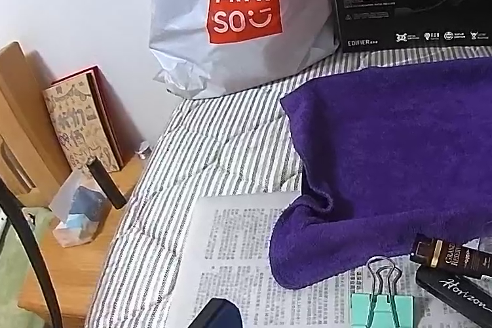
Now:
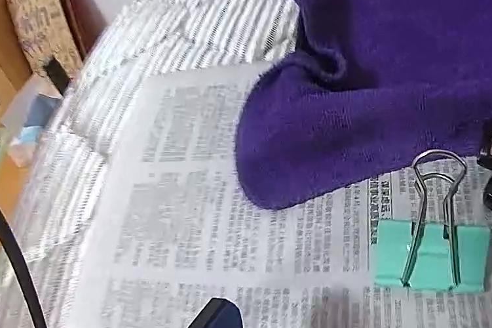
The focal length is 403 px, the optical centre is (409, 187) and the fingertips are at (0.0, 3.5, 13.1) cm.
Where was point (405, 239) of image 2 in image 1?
[367, 304]
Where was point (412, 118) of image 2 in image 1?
[375, 236]
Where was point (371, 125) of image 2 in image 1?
[350, 241]
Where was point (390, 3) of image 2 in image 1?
[363, 146]
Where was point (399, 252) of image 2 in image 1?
[364, 311]
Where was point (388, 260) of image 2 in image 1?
[359, 315]
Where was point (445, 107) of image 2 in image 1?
[394, 228]
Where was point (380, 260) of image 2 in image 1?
[355, 316]
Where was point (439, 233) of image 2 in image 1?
[385, 300]
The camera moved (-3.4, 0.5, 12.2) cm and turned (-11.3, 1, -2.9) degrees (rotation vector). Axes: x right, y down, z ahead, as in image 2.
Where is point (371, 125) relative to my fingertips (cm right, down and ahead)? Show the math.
Match in image 1: (350, 241)
Lens distortion: small
With the camera's turn undone = (350, 241) rotated by (11.3, -1, 2.9) degrees = (343, 158)
Parallax in y = 158 - 125 = 33 px
Pixels from centre = 158 - 187 = -29 px
Depth = (focal length * move down - pixels from centre * move ahead) / parallax = (403 * 0.5 - (-29) * 12.2) / 33 = (201.5 - (-353.8)) / 33 = 555.3 / 33 = 16.8 cm
Right of the camera = (x - centre x) * depth / focal length = (371 - 409) * 16.8 / 403 = -1.6 cm
Down from the camera = (y - centre y) * depth / focal length = (125 - 187) * 16.8 / 403 = -2.6 cm
From the fingertips = (right, down, depth) - fingertips = (-1.6, -2.6, 16.8) - (0.0, 3.5, 13.1) = (-1.6, -6.1, 3.7) cm
Between the fingers? no
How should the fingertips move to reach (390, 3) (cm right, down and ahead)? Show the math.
Match in image 1: (363, 146)
Lens distortion: too large to triangulate
Estimated depth ~ 24.3 cm
Right of the camera ~ -1.3 cm
Down from the camera ~ -12.0 cm
From the fingertips = (right, down, depth) - fingertips = (-1.3, -12.0, 24.3) - (0.0, 3.5, 13.1) = (-1.3, -15.5, 11.2) cm
Between the fingers? no
